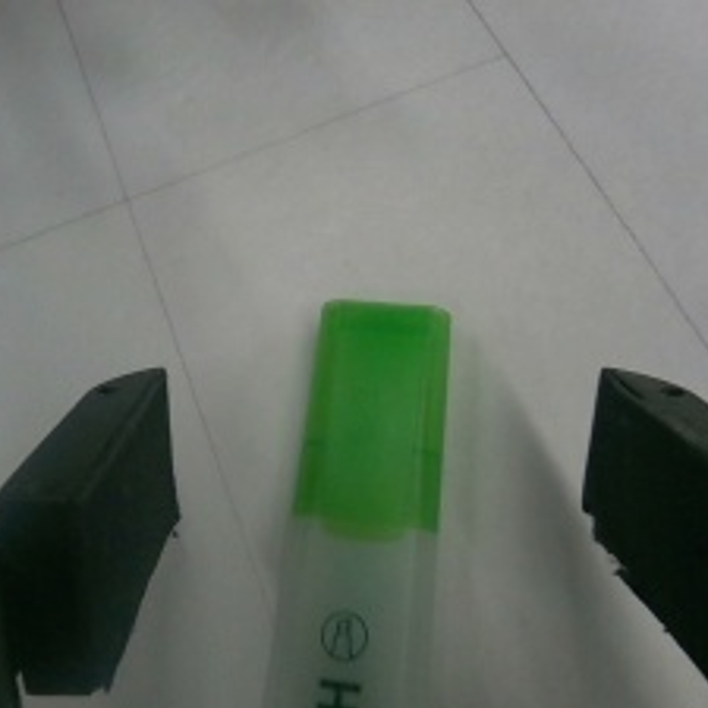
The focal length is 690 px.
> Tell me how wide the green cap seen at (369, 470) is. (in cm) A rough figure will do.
The green cap seen at (369, 470): about 2 cm.
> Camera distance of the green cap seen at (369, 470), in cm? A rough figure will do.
Roughly 11 cm from the viewpoint.
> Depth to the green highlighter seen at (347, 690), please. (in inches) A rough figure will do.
It's roughly 4 in from the lens.
